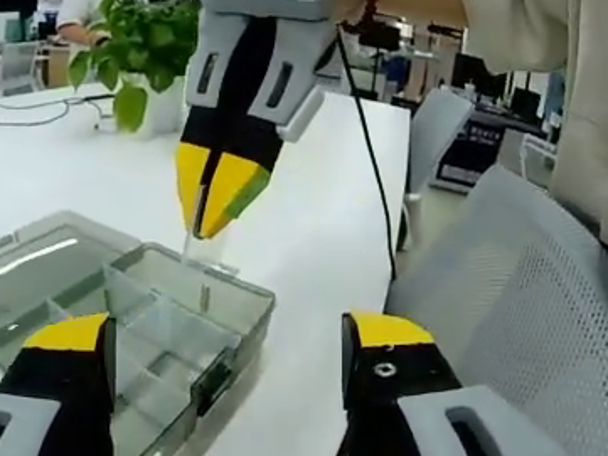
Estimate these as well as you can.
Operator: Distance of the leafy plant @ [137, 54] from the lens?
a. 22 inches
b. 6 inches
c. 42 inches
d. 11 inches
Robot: a. 22 inches
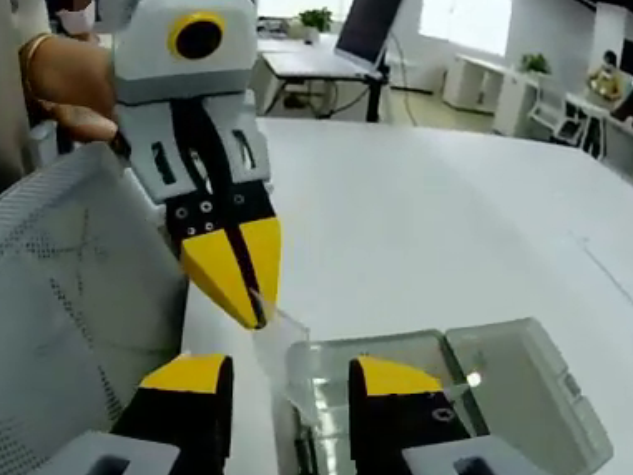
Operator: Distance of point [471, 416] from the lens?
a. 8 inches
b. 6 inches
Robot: a. 8 inches
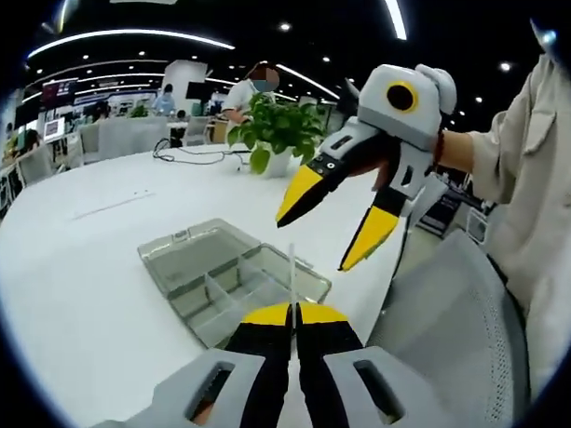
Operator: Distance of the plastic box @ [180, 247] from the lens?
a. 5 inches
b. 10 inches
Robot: b. 10 inches
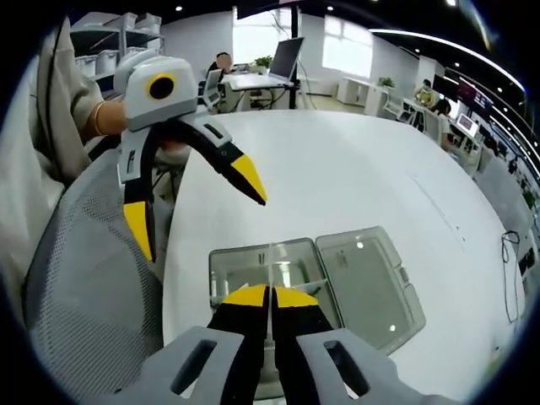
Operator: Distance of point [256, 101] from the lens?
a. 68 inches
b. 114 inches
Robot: b. 114 inches
